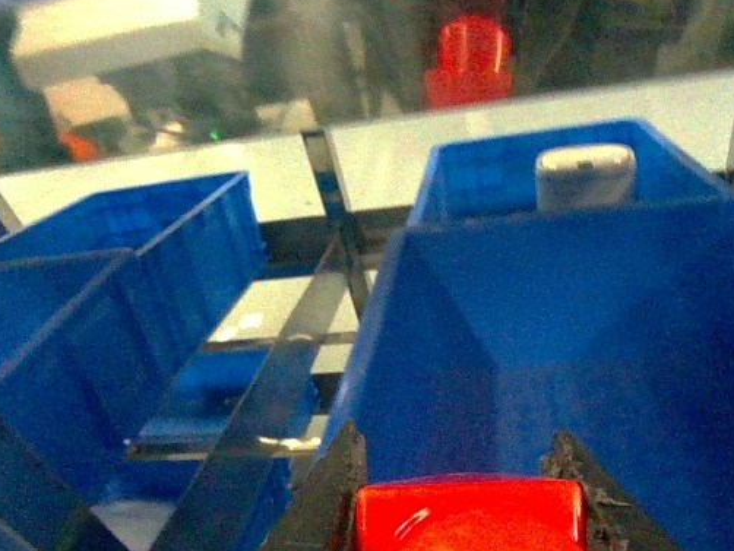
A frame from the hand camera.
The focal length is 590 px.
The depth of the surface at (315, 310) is 822 mm.
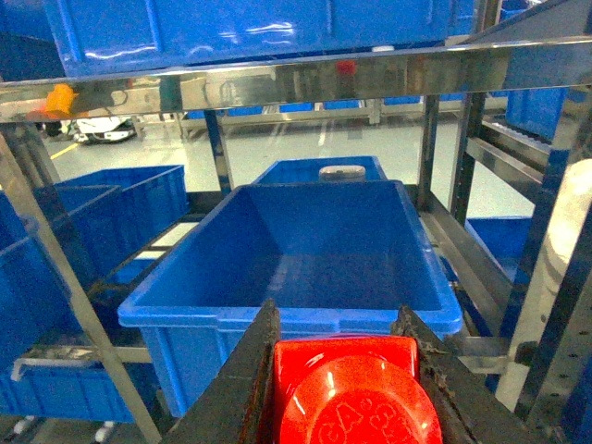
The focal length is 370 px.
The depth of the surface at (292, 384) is 77 mm.
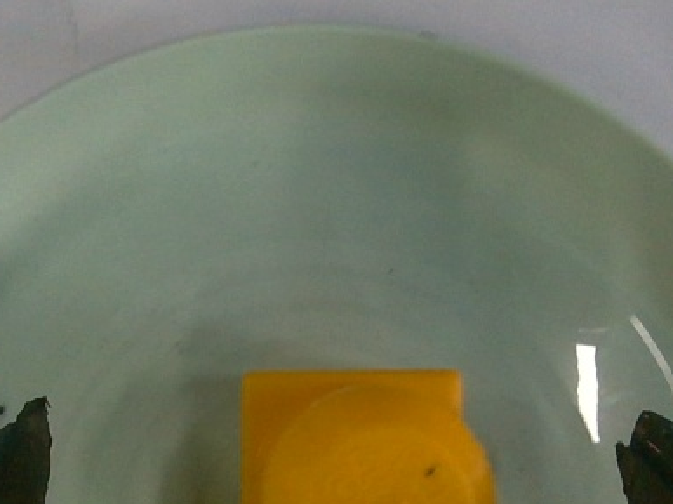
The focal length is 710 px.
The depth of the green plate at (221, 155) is 133 mm.
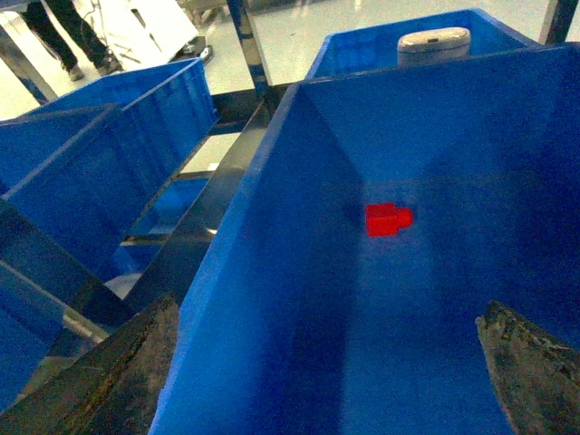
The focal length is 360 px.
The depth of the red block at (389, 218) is 459 mm.
